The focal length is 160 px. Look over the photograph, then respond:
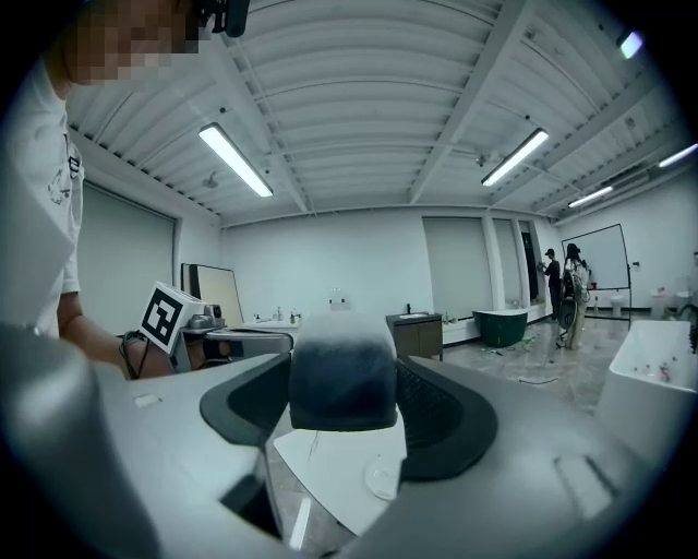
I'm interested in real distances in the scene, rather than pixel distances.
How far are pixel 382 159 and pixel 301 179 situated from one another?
1.247 meters

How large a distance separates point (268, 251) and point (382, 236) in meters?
2.260

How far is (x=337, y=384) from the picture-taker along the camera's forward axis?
0.230 ft

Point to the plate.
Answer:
(381, 477)

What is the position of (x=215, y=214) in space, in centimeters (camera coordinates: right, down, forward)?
(-281.3, -130.0, 286.4)

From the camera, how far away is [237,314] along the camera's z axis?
2950 millimetres

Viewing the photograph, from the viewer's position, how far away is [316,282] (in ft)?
9.938

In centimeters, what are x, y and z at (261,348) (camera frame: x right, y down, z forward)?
(-11.1, 9.6, 19.0)

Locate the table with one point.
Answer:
(323, 459)

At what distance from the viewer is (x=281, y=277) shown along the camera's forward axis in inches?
121.24

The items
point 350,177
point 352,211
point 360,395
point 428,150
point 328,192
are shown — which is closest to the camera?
point 360,395

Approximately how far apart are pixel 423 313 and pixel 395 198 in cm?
217.6

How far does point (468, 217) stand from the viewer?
3139 millimetres

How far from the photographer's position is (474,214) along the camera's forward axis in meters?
3.018

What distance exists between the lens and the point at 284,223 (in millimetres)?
3160

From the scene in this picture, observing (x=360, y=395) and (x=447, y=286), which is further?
(x=447, y=286)

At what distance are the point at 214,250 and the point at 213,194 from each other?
4.020 ft

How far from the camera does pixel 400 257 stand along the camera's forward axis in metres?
2.969

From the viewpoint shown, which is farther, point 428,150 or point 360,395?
point 428,150
